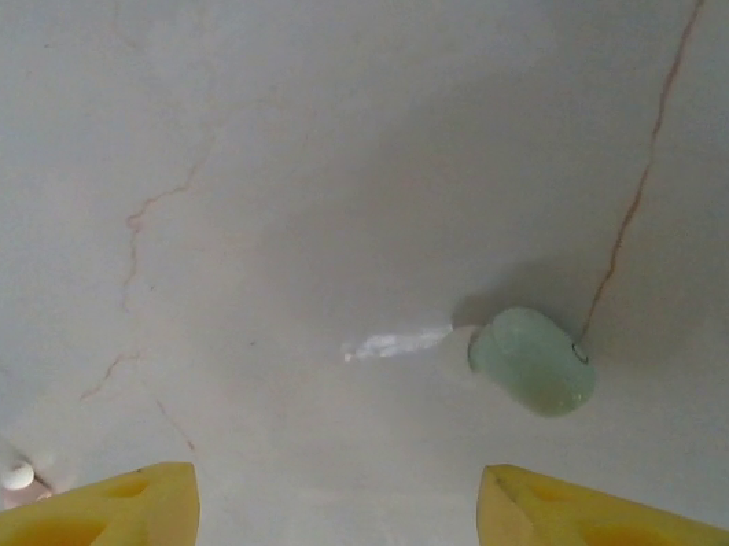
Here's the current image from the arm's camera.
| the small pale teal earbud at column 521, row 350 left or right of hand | Right |
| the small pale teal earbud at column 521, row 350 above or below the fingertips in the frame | Above |
